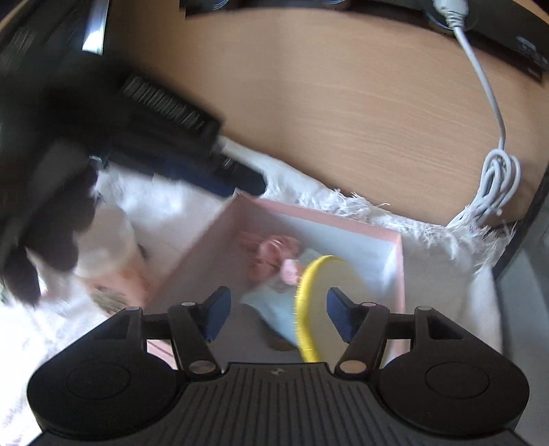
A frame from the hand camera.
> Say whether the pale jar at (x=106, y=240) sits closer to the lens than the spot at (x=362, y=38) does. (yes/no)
Yes.
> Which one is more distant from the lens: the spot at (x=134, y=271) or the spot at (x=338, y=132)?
The spot at (x=338, y=132).
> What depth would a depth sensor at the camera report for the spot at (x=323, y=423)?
3.9 centimetres.
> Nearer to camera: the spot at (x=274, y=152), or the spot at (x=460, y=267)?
The spot at (x=460, y=267).
